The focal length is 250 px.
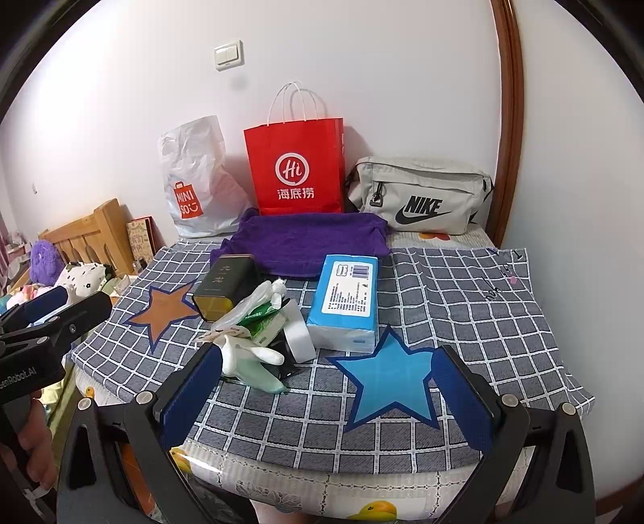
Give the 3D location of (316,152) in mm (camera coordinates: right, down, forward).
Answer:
(-24, -283, 532)

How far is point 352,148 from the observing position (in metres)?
0.622

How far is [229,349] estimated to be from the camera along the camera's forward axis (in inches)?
10.22

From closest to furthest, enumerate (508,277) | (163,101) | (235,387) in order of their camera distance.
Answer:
(235,387), (508,277), (163,101)

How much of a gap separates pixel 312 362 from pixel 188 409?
26.5 cm

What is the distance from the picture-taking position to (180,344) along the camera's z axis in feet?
1.143

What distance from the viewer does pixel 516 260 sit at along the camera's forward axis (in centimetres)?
47.5

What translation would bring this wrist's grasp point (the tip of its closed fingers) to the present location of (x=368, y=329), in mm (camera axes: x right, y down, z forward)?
(51, 32, 173)

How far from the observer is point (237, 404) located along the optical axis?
277mm

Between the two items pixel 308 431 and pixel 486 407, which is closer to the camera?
pixel 486 407

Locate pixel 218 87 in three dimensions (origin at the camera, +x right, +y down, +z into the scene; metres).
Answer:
(-0.318, -0.547, 0.524)

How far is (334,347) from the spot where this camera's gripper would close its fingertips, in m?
0.219

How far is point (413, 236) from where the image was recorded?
582 millimetres

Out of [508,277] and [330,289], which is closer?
[330,289]

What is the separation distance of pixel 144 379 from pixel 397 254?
0.536m

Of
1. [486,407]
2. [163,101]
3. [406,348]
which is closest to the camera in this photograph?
[486,407]

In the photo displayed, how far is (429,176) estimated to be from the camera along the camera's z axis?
53.2 centimetres

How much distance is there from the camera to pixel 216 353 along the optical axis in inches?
3.94

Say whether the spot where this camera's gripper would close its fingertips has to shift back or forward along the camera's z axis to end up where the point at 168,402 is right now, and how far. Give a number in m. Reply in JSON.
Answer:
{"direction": "back", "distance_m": 0.067}

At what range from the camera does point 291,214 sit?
0.634 metres

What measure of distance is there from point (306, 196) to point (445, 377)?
571mm

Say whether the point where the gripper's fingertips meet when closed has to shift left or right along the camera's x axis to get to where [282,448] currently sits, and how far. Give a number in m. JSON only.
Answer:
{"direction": "left", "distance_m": 0.051}

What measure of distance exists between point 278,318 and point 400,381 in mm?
178

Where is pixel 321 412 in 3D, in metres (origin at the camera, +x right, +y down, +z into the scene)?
(-0.006, 0.167, 0.268)

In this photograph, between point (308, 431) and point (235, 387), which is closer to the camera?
point (308, 431)

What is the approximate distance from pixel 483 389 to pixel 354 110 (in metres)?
0.681

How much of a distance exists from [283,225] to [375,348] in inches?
16.02
